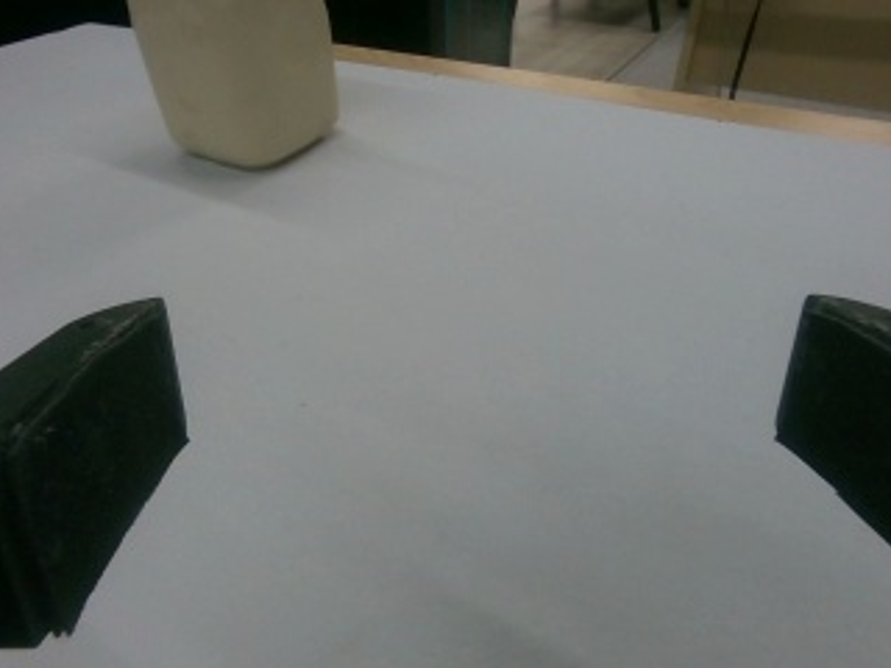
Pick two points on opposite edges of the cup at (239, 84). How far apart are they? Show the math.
Real size ≈ 9.7 cm
Edges: (151, 84), (335, 84)
Size in pixels = 335 - 151 = 184 px
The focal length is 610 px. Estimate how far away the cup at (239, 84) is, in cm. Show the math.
Depth = focal length · real size / size in pixels = 610 · 9.7 / 184 = 32.2 cm
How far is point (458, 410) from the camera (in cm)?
19.6
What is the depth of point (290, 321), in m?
0.23
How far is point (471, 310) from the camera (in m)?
0.23
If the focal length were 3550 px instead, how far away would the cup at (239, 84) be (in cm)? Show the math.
Depth = focal length · real size / size in pixels = 3550 · 9.7 / 184 = 187.1 cm
